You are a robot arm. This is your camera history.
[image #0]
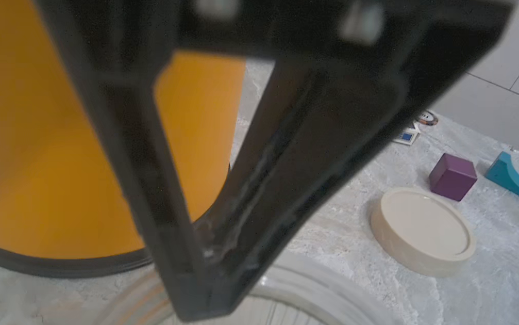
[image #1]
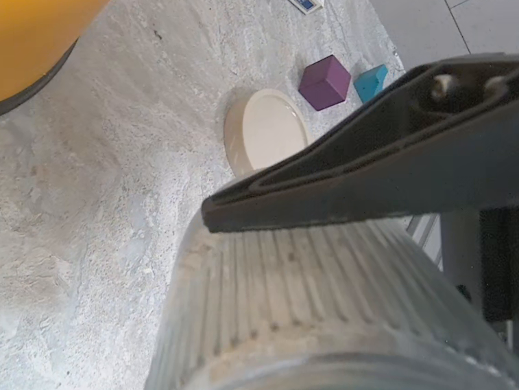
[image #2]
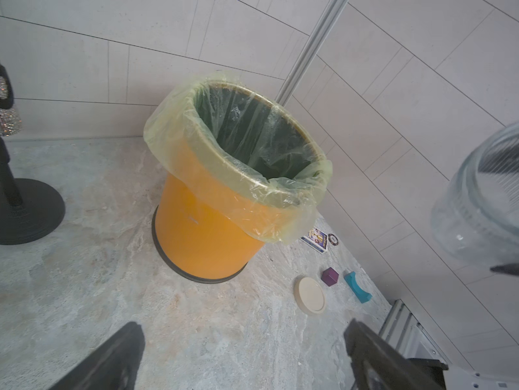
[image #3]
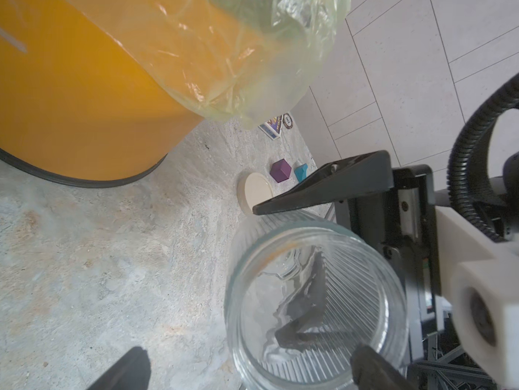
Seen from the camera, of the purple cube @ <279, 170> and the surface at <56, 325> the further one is the purple cube @ <279, 170>.
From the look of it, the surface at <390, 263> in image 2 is 69.7 centimetres from the camera.
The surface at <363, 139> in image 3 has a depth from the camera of 63.9 centimetres.
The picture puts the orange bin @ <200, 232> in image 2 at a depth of 32.0 centimetres.
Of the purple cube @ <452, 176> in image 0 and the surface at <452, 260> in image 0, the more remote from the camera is the purple cube @ <452, 176> in image 0.
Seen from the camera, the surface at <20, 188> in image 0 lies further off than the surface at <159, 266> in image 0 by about 9.5 centimetres.
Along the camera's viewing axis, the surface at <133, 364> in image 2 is 8.1 centimetres out.
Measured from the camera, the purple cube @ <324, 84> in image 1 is 42.2 centimetres away.
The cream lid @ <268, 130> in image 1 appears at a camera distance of 36.9 centimetres.
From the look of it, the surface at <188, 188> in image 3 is 35.4 centimetres from the camera.
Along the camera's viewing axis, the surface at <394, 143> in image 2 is 63.4 centimetres out.
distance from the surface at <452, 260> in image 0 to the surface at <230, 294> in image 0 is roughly 24.1 centimetres
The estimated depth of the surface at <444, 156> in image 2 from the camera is 57.0 centimetres.
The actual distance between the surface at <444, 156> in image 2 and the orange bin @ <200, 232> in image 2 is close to 61.4 centimetres.
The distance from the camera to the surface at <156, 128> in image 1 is 30.2 centimetres.
